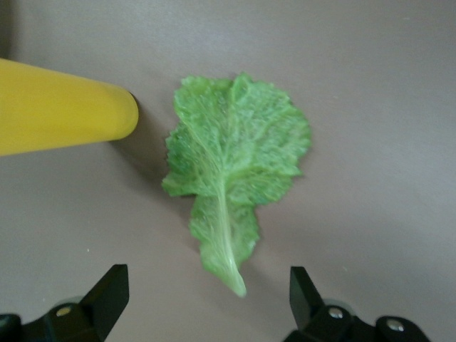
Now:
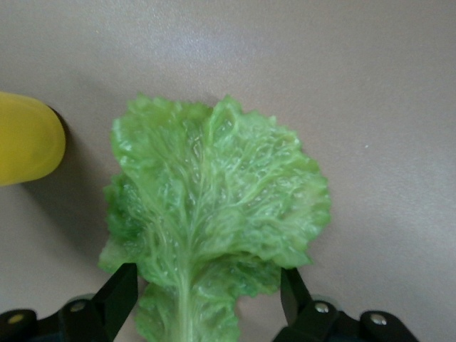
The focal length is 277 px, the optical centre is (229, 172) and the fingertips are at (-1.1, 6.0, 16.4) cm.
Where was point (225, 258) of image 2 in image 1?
[246, 177]
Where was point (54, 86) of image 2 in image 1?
[128, 76]
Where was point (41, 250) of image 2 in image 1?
[125, 186]
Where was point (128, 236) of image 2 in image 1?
[182, 170]
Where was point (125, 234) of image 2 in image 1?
[180, 168]
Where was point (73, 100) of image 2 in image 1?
[141, 84]
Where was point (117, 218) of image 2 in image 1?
[175, 158]
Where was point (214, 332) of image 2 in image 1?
[242, 226]
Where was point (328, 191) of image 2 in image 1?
[309, 127]
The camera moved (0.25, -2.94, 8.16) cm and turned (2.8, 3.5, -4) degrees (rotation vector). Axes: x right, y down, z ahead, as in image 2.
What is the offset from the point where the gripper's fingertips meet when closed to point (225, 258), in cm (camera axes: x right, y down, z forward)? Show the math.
Same point in image 1: (246, 177)
Lens distortion: small
With the camera's turn undone = (246, 177) rotated by (-2.8, -3.5, 4) degrees = (228, 191)
Disparity in y = 191 - 258 = -67 px
Pixels from centre = 191 - 172 = 19 px
Depth = (focal length × move down - pixels from centre × move ahead) / disparity = (277 × (-2.94) - 19 × 8.16) / (-67) = (-814.38 - 155.04) / (-67) = -969.42 / (-67) = 14.5 cm
Right of the camera = (x - centre x) × depth / focal length = (225 - 229) × 14.5 / 277 = -0.2 cm
Down from the camera = (y - centre y) × depth / focal length = (258 - 172) × 14.5 / 277 = 4.5 cm
From the fingertips = (right, down, depth) - fingertips = (-0.2, 4.5, 14.5) - (-1.1, 6.0, 16.4) = (0.9, -1.5, -1.9) cm
Between the fingers? maybe
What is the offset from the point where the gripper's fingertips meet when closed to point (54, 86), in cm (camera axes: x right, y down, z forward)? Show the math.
Same point in image 1: (128, 76)
Lens distortion: small
With the camera's turn undone = (128, 76) rotated by (-2.8, -3.5, 4) degrees = (117, 81)
Disparity in x = 117 - 54 = 63 px
Pixels from centre = 117 - 229 = -112 px
Depth = (focal length × move right - pixels from centre × move ahead) / disparity = (277 × 0.25 - (-112) × 8.16) / 63 = (69.25 - (-913.92)) / 63 = 983.17 / 63 = 15.6 cm
Right of the camera ≈ -10.0 cm
Down from the camera ≈ -4.9 cm
From the fingertips = (right, down, depth) - fingertips = (-10.0, -4.9, 15.6) - (-1.1, 6.0, 16.4) = (-8.9, -10.9, -0.8) cm
Between the fingers? no
